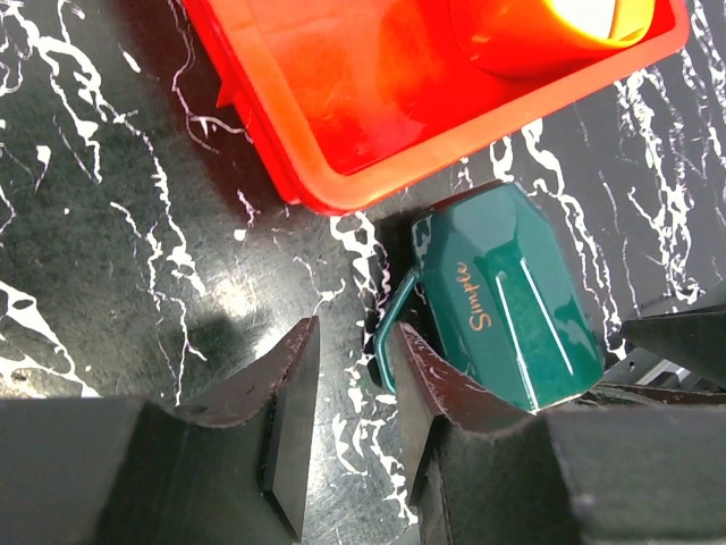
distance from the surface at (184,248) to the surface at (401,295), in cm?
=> 12.0
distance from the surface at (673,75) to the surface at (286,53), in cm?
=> 37.9
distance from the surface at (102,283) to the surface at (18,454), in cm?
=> 19.3
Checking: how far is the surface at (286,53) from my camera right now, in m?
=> 0.240
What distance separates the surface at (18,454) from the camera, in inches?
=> 1.2
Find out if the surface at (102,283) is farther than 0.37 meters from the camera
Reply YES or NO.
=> NO
